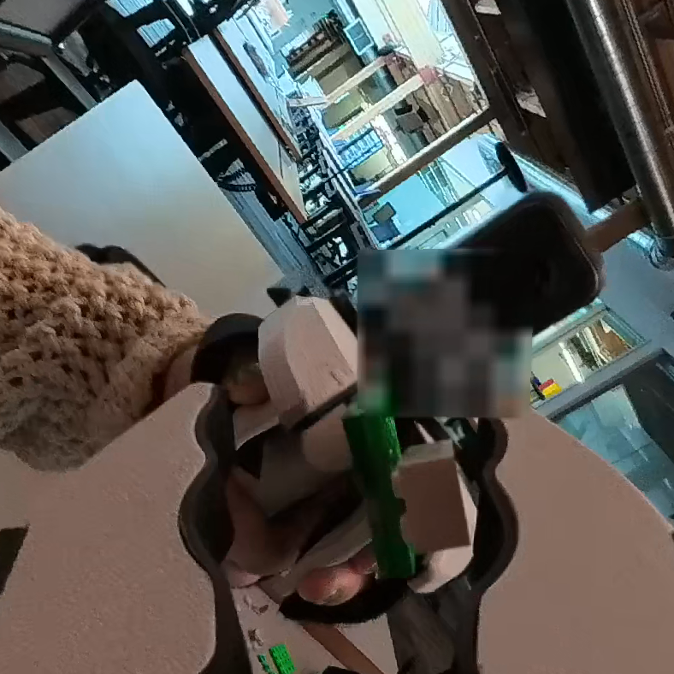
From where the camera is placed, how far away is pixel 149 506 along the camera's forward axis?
92 millimetres

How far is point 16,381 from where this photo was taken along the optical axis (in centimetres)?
25.4

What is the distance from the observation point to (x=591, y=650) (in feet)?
0.228

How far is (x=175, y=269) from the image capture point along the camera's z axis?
43.93 inches

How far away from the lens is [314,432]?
216 millimetres
